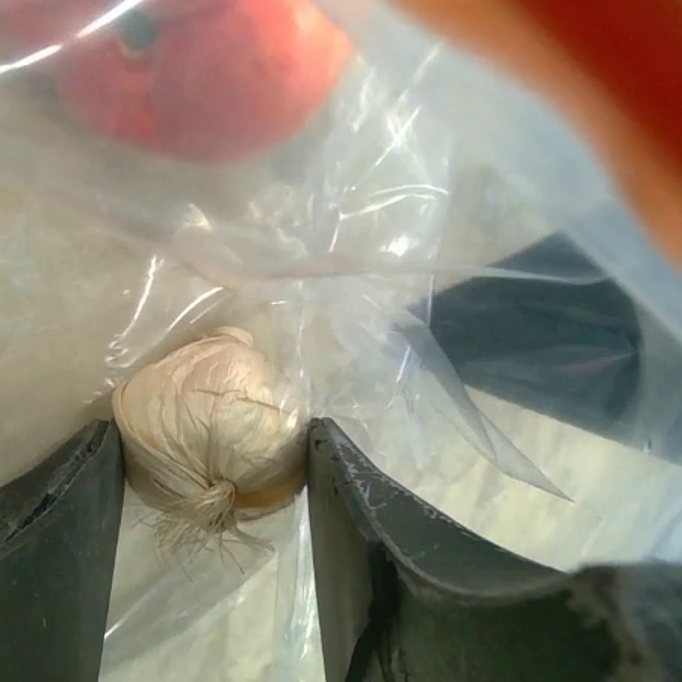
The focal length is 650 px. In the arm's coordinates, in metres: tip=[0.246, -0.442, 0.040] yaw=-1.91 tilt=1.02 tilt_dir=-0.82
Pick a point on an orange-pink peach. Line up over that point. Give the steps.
Orange-pink peach: at (204, 46)
Spot straight below the gripper: (217, 431)
Gap right in the picture ≈ 0.007 m
Gap up in the picture ≈ 0.096 m
Picture right, in the arm's axes = (cos(yaw), sin(yaw)) = (cos(-1.91), sin(-1.91)) = (-0.333, -0.943)
Picture up, in the arm's axes = (-sin(yaw), cos(yaw)) = (0.943, -0.333)
Move = gap right × picture right + gap up × picture up = 0.007 × (-0.333, -0.943) + 0.096 × (0.943, -0.333) = (0.088, -0.039) m
Target = tip + move = (0.246, -0.442) + (0.088, -0.039) = (0.334, -0.481) m
Distance to move = √(0.088² + (-0.039)²) = 0.096 m
Lined up already (within 0.02 m)? 0.096 ≥ 0.02, so no
